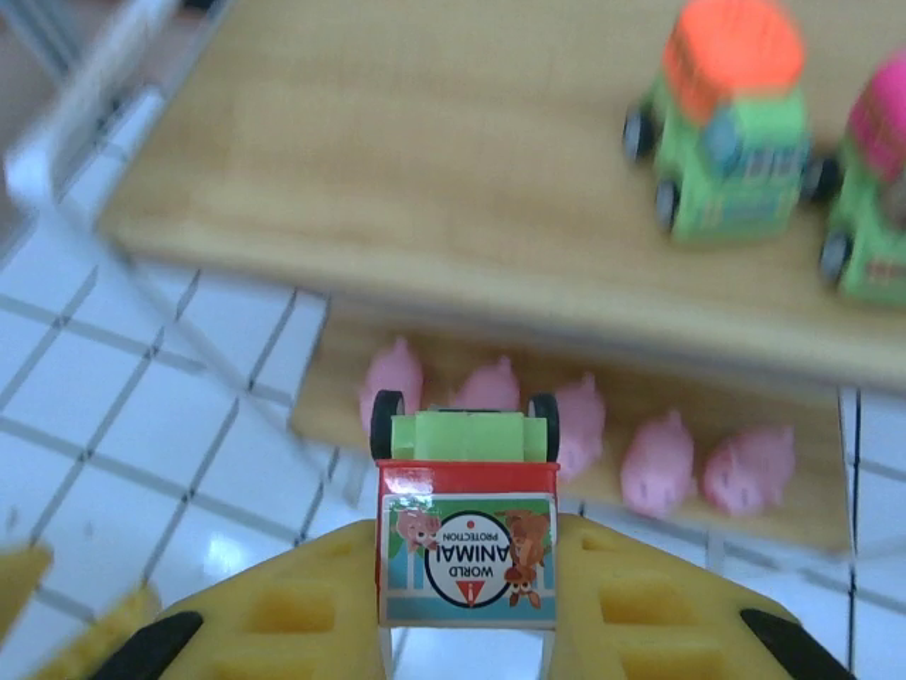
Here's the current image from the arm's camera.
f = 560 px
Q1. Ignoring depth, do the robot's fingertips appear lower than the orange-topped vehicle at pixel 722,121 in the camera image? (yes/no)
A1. yes

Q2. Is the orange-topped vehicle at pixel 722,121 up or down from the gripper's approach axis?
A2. up

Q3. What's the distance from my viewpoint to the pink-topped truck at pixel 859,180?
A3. 128mm

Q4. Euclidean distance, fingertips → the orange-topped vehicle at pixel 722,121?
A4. 103mm

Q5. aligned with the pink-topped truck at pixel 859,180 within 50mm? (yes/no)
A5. no

